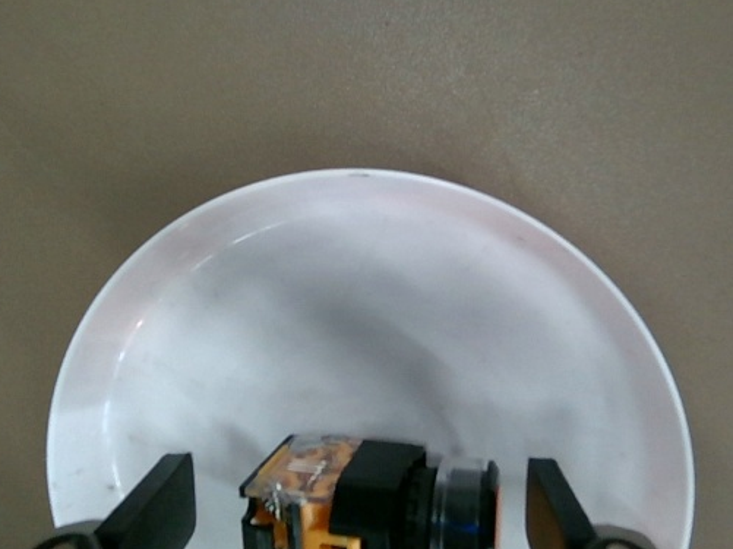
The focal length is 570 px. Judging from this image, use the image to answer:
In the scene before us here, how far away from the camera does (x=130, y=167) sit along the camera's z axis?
178 millimetres

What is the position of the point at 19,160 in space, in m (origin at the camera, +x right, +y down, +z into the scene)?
(-0.108, -0.036, 0.182)

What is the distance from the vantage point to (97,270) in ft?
0.61

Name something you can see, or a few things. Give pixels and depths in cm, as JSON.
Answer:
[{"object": "orange switch", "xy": [370, 516], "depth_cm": 14.2}, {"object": "plate", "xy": [370, 309], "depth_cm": 17.1}]

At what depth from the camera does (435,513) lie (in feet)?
0.48

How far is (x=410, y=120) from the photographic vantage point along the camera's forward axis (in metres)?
0.16

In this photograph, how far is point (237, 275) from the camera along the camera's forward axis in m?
0.17

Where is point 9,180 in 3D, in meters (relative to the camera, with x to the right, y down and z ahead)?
(-0.112, -0.030, 0.184)

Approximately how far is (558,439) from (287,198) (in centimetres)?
10.8

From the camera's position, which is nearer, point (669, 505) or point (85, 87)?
point (669, 505)

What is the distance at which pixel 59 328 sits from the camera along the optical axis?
19.0 cm

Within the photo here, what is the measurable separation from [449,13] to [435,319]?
88mm

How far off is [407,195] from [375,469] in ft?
0.24

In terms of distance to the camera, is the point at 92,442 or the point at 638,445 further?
the point at 92,442

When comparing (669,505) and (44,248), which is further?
(44,248)

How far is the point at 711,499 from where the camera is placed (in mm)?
169

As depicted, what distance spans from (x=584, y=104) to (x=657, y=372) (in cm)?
7.7

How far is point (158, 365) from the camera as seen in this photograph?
0.596 feet
